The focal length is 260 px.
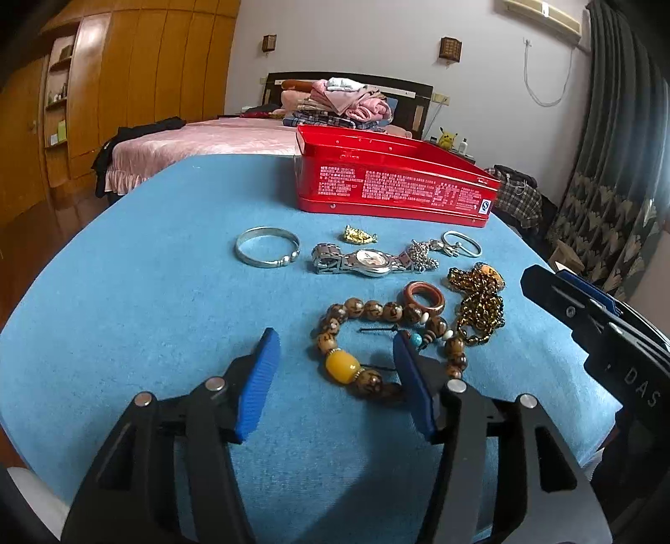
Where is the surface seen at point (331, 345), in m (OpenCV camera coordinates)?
(-0.003, 0.033, 0.118)

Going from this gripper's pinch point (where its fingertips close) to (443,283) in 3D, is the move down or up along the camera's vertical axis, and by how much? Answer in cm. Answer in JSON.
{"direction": "up", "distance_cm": 2.9}

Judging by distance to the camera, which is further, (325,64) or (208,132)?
(325,64)

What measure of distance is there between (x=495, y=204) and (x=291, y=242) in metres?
2.231

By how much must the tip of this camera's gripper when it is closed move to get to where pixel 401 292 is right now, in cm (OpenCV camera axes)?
(4.3, -2.3, 3.8)

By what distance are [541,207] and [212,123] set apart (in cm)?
277.1

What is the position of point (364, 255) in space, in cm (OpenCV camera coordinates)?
(2.0, -1.4, 18.7)

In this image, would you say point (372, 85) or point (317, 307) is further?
point (372, 85)

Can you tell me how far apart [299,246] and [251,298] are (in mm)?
60

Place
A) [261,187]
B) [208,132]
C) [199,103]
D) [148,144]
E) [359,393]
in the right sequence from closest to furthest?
[359,393] → [261,187] → [148,144] → [208,132] → [199,103]

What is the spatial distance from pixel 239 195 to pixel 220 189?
3.5cm

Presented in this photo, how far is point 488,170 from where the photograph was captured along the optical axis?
5.758ft

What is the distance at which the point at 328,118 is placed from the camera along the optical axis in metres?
1.310

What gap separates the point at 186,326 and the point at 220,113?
4.016m

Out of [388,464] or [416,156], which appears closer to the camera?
[388,464]

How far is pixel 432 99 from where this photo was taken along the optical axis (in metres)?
1.882

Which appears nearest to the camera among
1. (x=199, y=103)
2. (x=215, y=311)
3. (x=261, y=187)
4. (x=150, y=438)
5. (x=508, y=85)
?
(x=150, y=438)

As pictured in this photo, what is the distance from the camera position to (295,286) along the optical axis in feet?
0.519

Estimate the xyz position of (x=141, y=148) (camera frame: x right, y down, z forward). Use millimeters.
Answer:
(-930, -602, 847)

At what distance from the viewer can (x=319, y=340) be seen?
0.120m

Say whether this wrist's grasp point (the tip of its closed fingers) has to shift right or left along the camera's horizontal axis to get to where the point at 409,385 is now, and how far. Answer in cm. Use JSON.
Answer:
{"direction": "right", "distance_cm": 2.6}

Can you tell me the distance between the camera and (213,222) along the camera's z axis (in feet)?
0.686

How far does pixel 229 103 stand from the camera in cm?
285.9

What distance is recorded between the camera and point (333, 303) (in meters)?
0.151

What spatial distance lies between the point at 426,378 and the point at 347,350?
55 mm

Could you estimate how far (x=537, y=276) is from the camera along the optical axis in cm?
10.6

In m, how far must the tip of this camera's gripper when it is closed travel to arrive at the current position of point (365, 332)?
0.017
